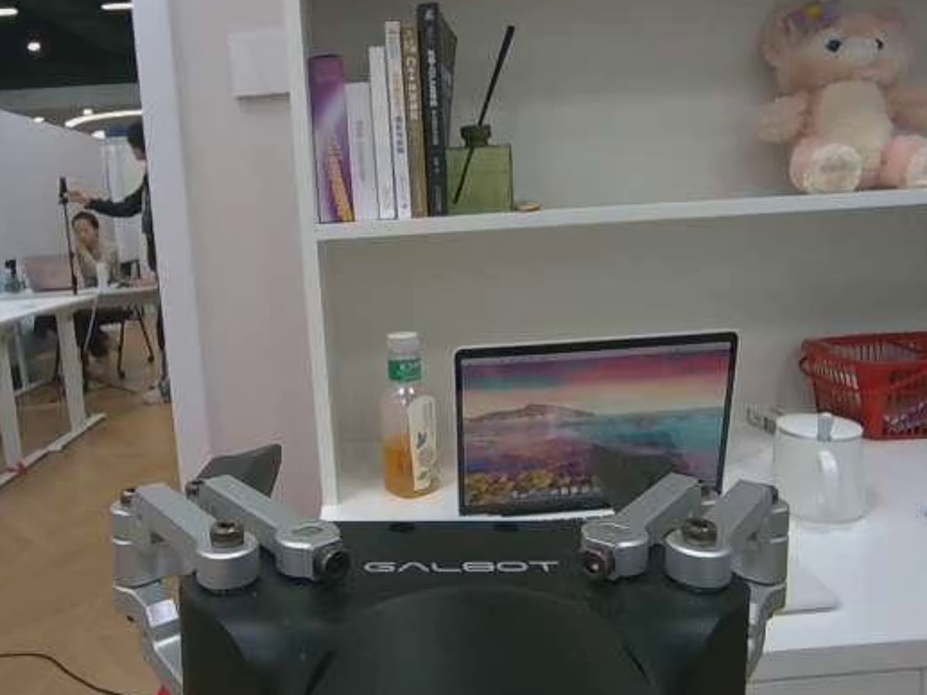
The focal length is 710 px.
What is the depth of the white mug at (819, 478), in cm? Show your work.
Actual size ≈ 11.3 cm
Edges: (819, 414), (819, 522)
Size in the image = 522 - 414 = 108 px
Distance from the camera = focal length · actual size / size in the image = 710 · 11.3 / 108 = 74.3 cm
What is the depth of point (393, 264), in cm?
107.0
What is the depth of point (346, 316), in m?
1.077
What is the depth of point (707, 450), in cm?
77.0
